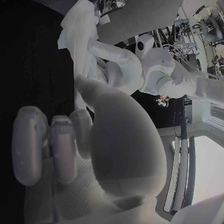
depth check: the surface at (109,33) beyond the surface at (133,19)?
Answer:
yep
Tell me the distance from the viewpoint to the surface at (127,31). In cm, please.
Answer:
around 50.8 centimeters
please estimate depth for the surface at (123,23)
In cm, please.
Answer:
around 41.4 centimeters
which is deeper the surface at (69,97) or the surface at (109,34)
Answer:
the surface at (69,97)
How far does the camera sit from the surface at (122,26)? In cm, please.
Answer:
around 43.6 centimeters
